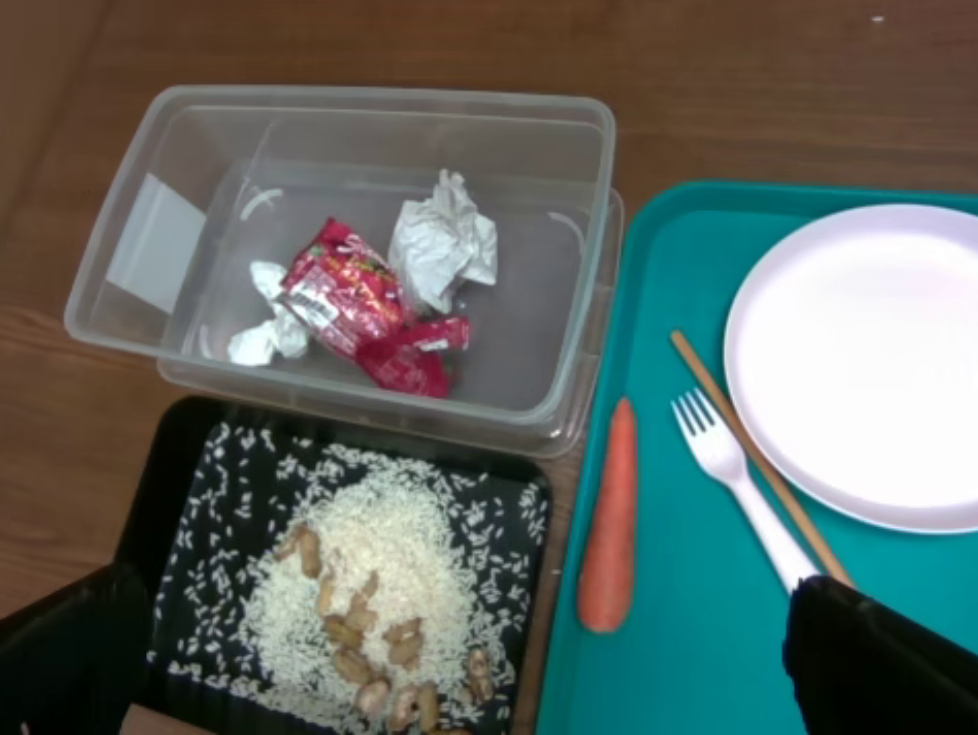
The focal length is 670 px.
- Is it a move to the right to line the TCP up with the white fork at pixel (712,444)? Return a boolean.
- True
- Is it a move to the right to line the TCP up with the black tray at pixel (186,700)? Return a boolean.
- False
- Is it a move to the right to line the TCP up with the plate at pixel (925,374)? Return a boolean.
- True
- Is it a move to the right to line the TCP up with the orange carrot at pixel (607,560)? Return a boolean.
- True
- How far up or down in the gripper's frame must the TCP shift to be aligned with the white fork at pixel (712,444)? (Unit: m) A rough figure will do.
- Down by 0.14 m
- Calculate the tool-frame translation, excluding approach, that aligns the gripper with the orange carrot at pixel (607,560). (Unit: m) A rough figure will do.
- Right by 0.07 m / down by 0.18 m
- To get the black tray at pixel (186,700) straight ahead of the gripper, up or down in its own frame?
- Down
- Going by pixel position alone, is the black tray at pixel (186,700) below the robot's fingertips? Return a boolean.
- True
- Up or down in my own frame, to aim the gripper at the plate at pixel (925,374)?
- Down
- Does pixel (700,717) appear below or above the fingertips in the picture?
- Below
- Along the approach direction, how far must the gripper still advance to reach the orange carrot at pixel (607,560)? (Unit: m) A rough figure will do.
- Approximately 0.21 m
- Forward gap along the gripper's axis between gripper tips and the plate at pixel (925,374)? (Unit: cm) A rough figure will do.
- Approximately 26 cm
